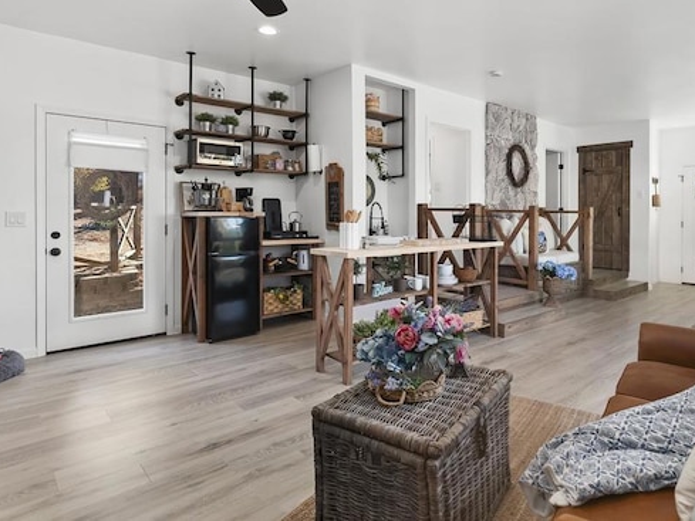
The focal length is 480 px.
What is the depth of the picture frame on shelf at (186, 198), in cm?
476.6
